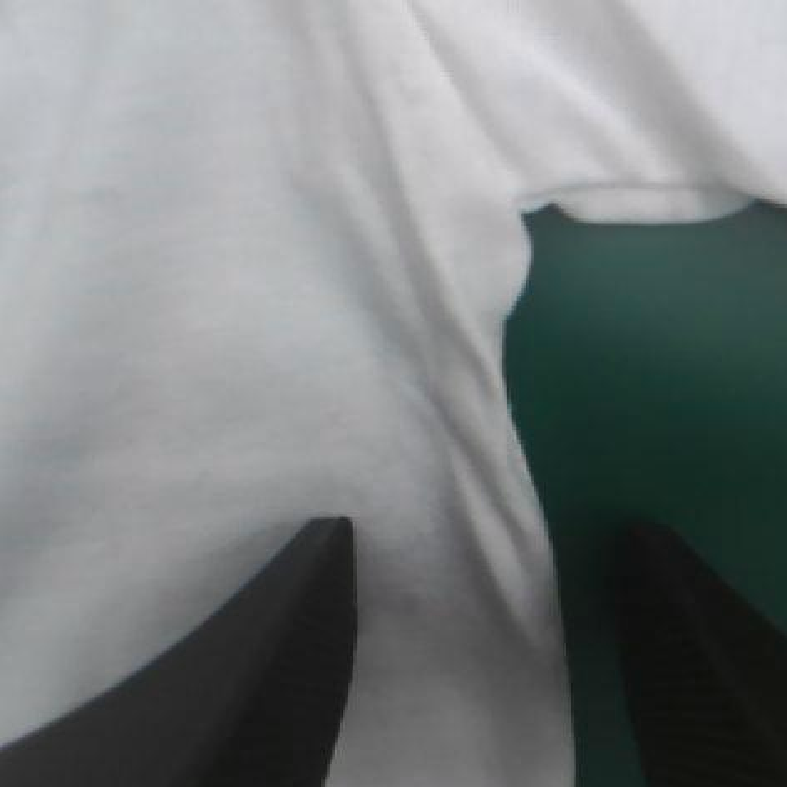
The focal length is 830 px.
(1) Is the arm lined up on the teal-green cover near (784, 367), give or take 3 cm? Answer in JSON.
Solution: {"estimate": false}
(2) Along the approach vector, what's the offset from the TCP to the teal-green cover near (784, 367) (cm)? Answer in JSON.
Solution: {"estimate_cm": 1.3}
